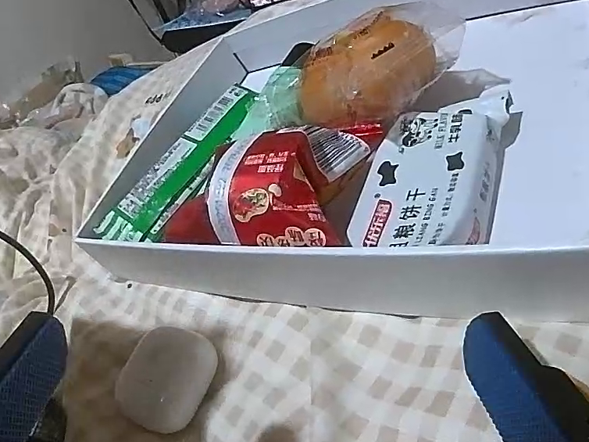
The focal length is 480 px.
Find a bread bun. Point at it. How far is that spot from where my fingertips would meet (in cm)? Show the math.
Where the fingertips would meet: at (269, 309), depth ≈ 12.9 cm
Bread bun: at (375, 66), depth ≈ 18.5 cm
Forward = object depth − fingertip depth = 18.5 − 12.9 = 5.6 cm
Right of the fingertips ≈ 4.3 cm
Down from the fingertips ≈ -8.0 cm
Distance = √(forward² + right² + down²) = √(5.6² + 4.3² + (-8.0)²) = 10.7 cm
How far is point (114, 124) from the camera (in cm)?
48.1
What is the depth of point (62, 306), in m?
0.272
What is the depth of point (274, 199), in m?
0.164
